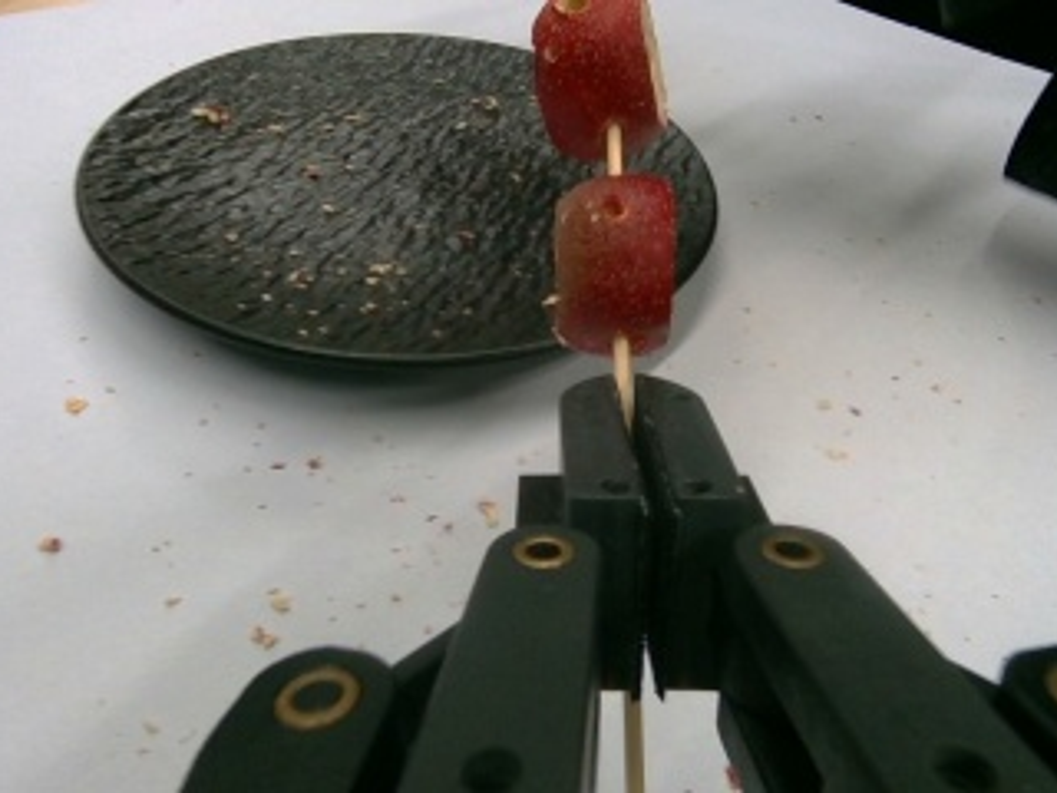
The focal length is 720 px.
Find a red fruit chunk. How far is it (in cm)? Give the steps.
Position in the image: (616, 216)
Opposite edges: (616, 180), (616, 335)
Size in the image = 335 − 180 = 155 px
Actual size ≈ 2.2 cm
Distance = focal length × actual size / size in the image = 720 × 2.2 / 155 = 10.2 cm
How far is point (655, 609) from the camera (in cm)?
8.2
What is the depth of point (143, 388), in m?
0.191
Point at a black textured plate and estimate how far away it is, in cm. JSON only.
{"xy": [322, 186], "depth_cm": 25.0}
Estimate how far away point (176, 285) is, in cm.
18.9
